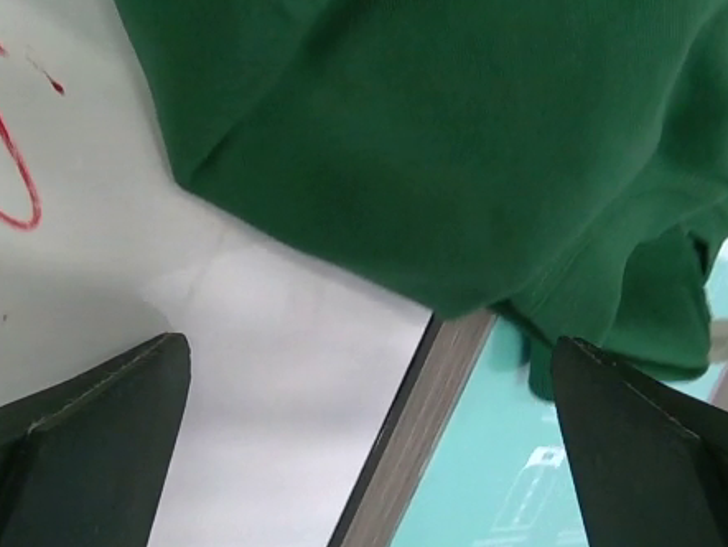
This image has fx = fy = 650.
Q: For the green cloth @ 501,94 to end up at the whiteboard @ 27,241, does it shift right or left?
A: Left
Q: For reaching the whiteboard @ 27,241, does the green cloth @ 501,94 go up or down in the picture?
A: Down
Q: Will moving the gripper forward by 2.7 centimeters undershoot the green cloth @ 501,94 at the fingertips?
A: Yes
